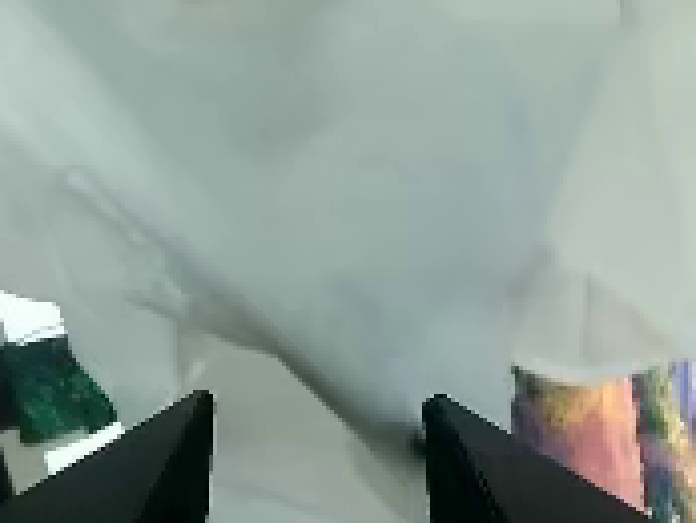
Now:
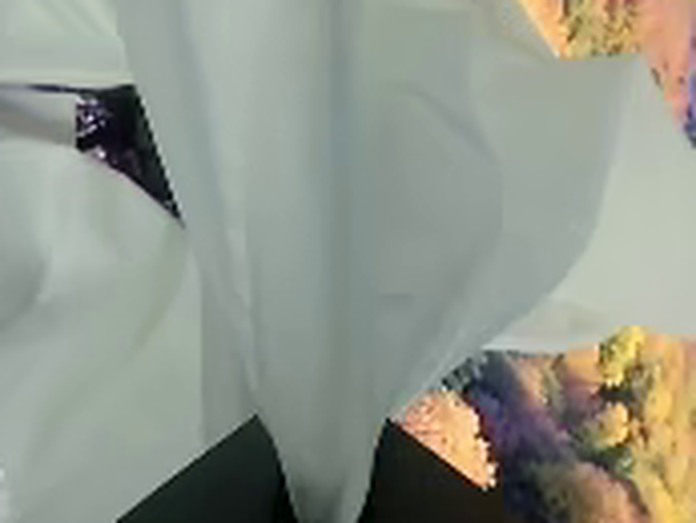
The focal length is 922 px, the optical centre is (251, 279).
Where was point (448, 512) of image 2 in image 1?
on the gripper
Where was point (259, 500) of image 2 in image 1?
on the gripper
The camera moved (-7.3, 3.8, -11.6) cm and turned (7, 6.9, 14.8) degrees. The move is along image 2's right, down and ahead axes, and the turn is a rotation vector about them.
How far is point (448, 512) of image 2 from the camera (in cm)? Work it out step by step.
Same point in image 1: it moves with the camera, so can't triangulate
Depth ≈ 11.8 cm
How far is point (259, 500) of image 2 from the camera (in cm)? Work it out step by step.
Same point in image 1: it moves with the camera, so can't triangulate
Depth ≈ 12.3 cm
